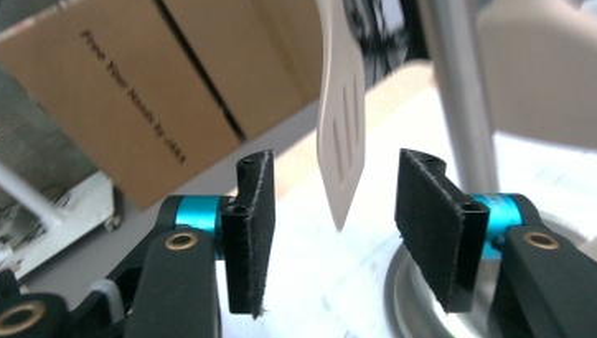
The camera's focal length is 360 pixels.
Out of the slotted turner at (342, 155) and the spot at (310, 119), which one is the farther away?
The spot at (310, 119) is the farther one.
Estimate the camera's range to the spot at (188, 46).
About 1.63 m from the camera.
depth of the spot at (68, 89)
Looks like 1.47 m.
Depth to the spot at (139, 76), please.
Around 1.56 m.
